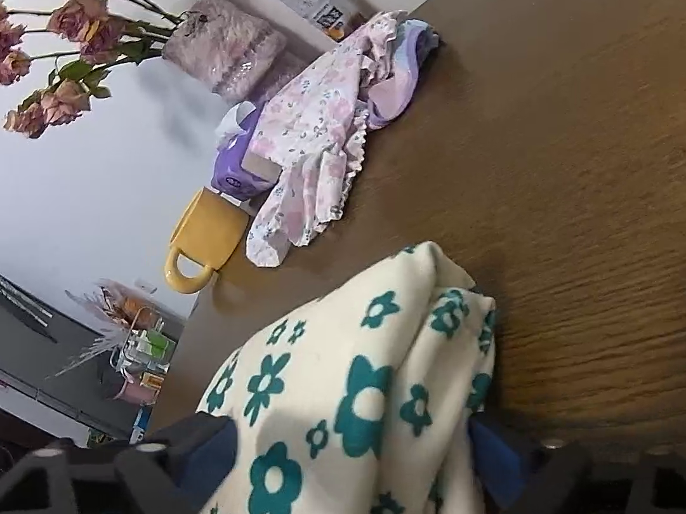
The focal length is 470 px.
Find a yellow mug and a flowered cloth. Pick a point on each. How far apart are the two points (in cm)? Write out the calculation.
Yellow mug: pixel (211, 228), depth: about 59.7 cm
Flowered cloth: pixel (352, 400), depth: about 12.7 cm
Offset across the image: about 22.5 cm
Depth offset = 59.7 - 12.7 = 47.0 cm
Total distance = sqrt(offset across the image^2 + depth offset^2) = sqrt(22.5^2 + 47.0^2) = 52.1 cm
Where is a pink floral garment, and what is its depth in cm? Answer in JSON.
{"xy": [313, 127], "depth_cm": 45.1}
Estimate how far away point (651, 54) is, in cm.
16.9
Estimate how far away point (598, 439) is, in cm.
12.4
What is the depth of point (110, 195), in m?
1.222
